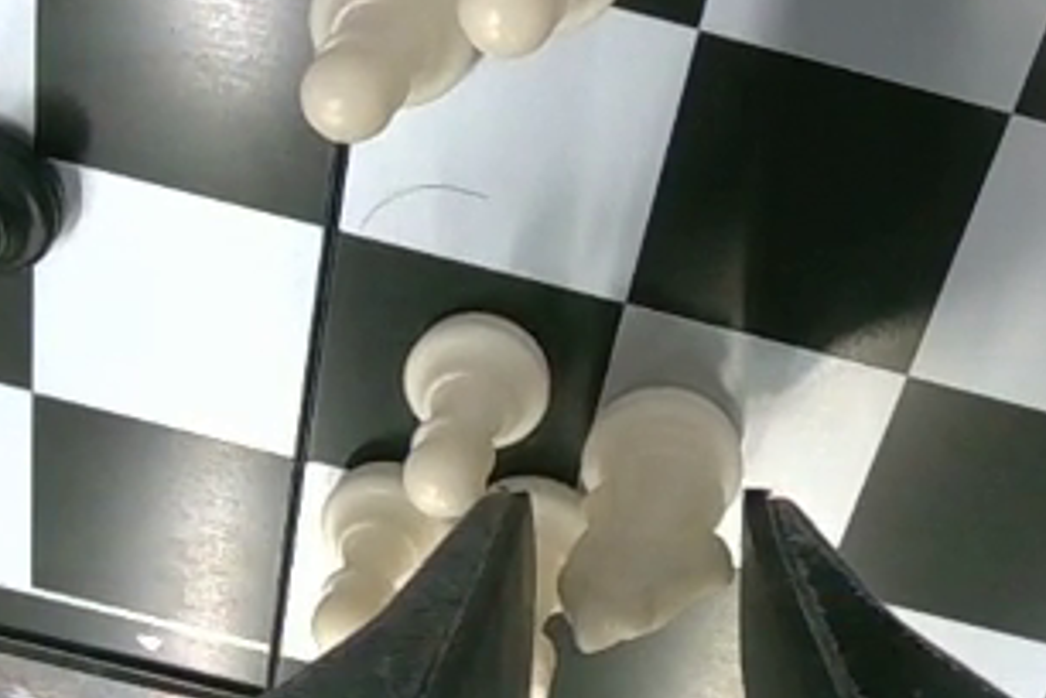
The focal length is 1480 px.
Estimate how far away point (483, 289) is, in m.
0.159
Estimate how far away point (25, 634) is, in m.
0.194
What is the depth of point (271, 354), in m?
0.166
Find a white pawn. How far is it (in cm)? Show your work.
Location: (654, 511)
Opposite edges: (639, 634), (670, 389)
Size in pixels = √((670 − 639)² + (634 − 389)²) = 247 px
True size ≈ 2.7 cm
Depth = focal length × true size ÷ size in pixels = 1480 × 2.7 ÷ 247 = 16.2 cm
